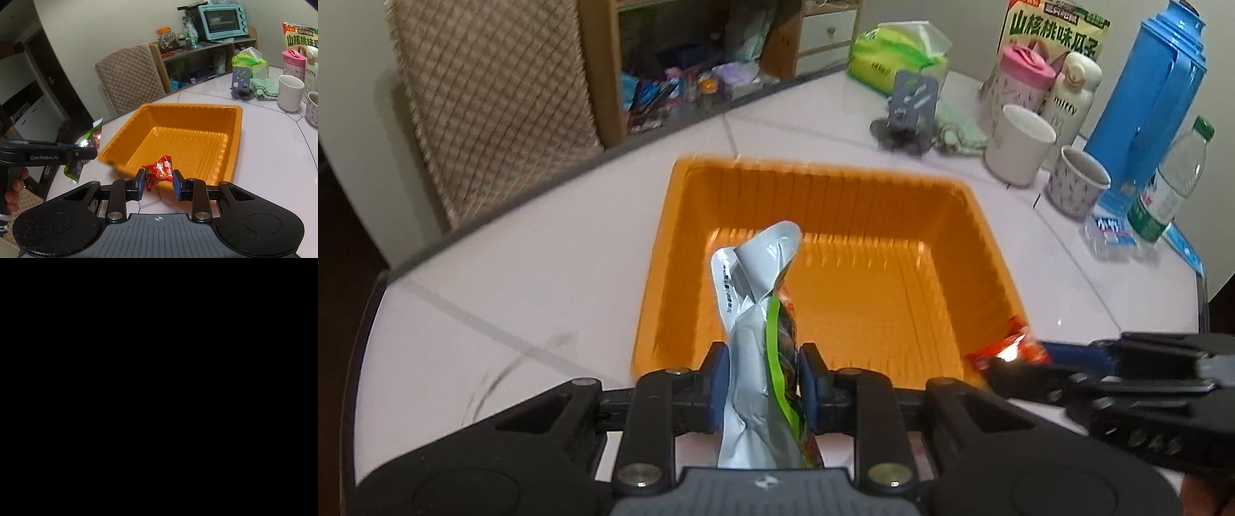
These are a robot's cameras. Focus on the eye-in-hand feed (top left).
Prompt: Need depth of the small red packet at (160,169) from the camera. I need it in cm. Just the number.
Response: 14.0

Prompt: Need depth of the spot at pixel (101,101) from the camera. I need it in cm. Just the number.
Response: 131.5

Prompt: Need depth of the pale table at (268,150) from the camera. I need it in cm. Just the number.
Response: 25.6

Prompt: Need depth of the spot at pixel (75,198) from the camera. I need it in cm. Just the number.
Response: 7.2

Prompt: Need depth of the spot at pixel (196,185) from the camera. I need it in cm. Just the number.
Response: 8.8

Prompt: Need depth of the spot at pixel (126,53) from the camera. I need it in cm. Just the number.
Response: 92.5

